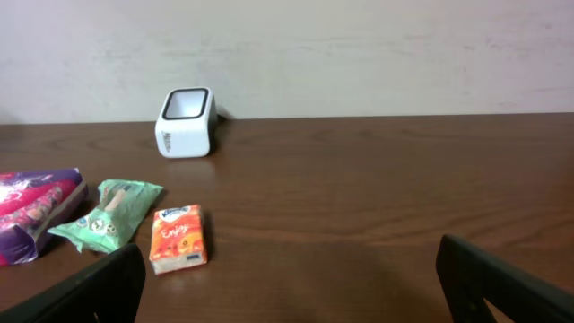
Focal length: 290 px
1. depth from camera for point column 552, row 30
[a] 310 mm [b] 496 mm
[b] 496 mm
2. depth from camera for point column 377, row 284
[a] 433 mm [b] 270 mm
[b] 270 mm
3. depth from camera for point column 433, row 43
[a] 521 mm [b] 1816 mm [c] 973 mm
[a] 521 mm
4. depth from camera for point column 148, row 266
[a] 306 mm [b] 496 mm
[a] 306 mm
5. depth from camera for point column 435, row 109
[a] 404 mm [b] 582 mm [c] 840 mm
[b] 582 mm
